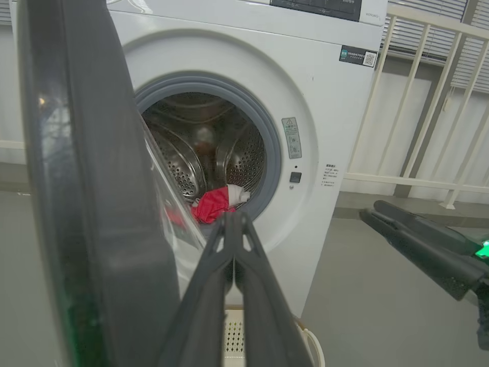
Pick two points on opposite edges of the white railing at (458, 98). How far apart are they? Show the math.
True span ≈ 91.5 cm
Edges: (435, 188), (477, 28)
Apparent span = √((477 - 435)² + (188 - 28)²) = 165 px
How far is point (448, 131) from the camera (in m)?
1.555
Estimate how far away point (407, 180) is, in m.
1.614
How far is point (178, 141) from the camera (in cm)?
82.3
